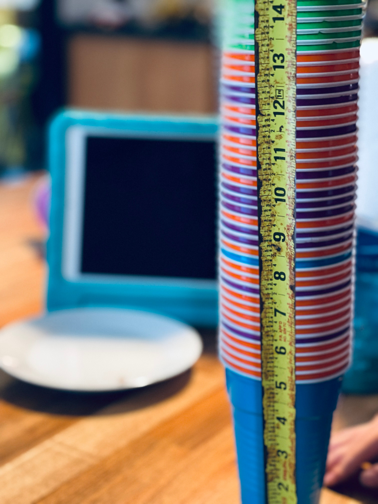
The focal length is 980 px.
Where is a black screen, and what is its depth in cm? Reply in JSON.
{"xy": [150, 208], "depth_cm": 103.8}
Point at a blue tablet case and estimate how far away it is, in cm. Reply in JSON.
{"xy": [122, 289], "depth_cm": 103.7}
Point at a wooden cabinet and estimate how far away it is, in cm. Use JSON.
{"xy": [141, 74], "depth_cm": 287.9}
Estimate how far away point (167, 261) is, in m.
1.037
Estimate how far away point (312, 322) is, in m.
0.693
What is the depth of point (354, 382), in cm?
91.9
